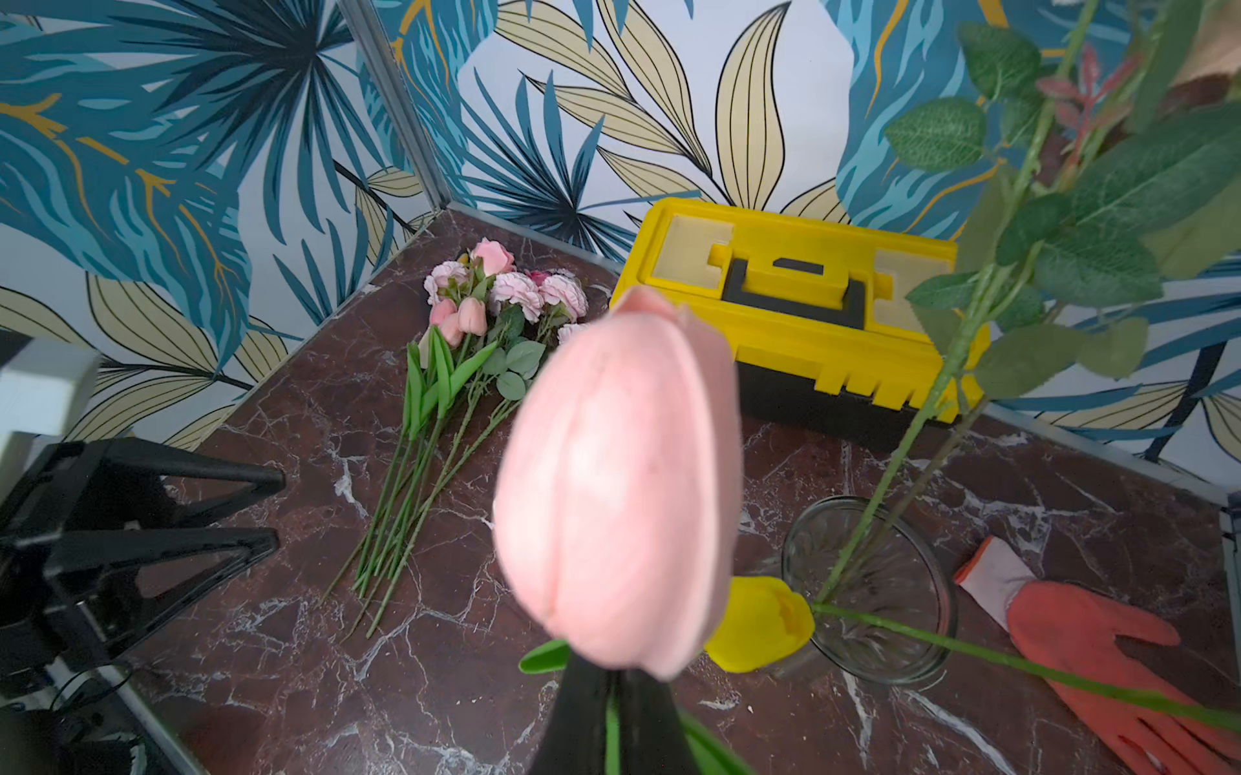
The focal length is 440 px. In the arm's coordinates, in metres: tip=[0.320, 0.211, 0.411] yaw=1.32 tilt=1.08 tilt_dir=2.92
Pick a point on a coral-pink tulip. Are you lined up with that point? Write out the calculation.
Coral-pink tulip: at (640, 604)
Spot straight below the gripper: (629, 694)
Offset right in the image ≈ 0.006 m
Offset up in the image ≈ 0.001 m
Image right, in the arm's axes = (cos(yaw), sin(yaw)) = (cos(1.32), sin(1.32)) = (0.248, 0.969)
Image up, in the arm's axes = (-sin(yaw), cos(yaw)) = (-0.969, 0.248)
Move = offset right × image right + offset up × image up = 0.006 × (0.248, 0.969) + 0.001 × (-0.969, 0.248) = (0.001, 0.006) m
Goal = tip + move = (0.320, 0.211) + (0.001, 0.006) = (0.321, 0.217) m
Distance to move = √(0.001² + 0.006²) = 0.006 m
Lined up (within 0.02 m)? 0.006 < 0.02, so yes
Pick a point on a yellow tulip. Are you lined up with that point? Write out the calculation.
Yellow tulip: at (764, 631)
Spot straight below the gripper: (629, 694)
Offset right in the image ≈ 0.055 m
Offset up in the image ≈ 0.011 m
Image right, in the arm's axes = (cos(yaw), sin(yaw)) = (cos(1.32), sin(1.32)) = (0.248, 0.969)
Image up, in the arm's axes = (-sin(yaw), cos(yaw)) = (-0.969, 0.248)
Move = offset right × image right + offset up × image up = 0.055 × (0.248, 0.969) + 0.011 × (-0.969, 0.248) = (0.003, 0.056) m
Goal = tip + move = (0.320, 0.211) + (0.003, 0.056) = (0.323, 0.267) m
Distance to move = √(0.003² + 0.056²) = 0.056 m
Lined up (within 0.02 m)? 0.056 ≥ 0.02, so no
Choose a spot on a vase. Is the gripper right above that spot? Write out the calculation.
Vase: at (898, 585)
Spot straight below the gripper: (629, 694)
Offset right in the image ≈ 0.179 m
Offset up in the image ≈ 0.052 m
Image right, in the arm's axes = (cos(yaw), sin(yaw)) = (cos(1.32), sin(1.32)) = (0.248, 0.969)
Image up, in the arm's axes = (-sin(yaw), cos(yaw)) = (-0.969, 0.248)
Move = offset right × image right + offset up × image up = 0.179 × (0.248, 0.969) + 0.052 × (-0.969, 0.248) = (-0.006, 0.186) m
Goal = tip + move = (0.320, 0.211) + (-0.006, 0.186) = (0.314, 0.397) m
Distance to move = √((-0.006)² + 0.186²) = 0.186 m
Lined up (within 0.02 m)? 0.186 ≥ 0.02, so no
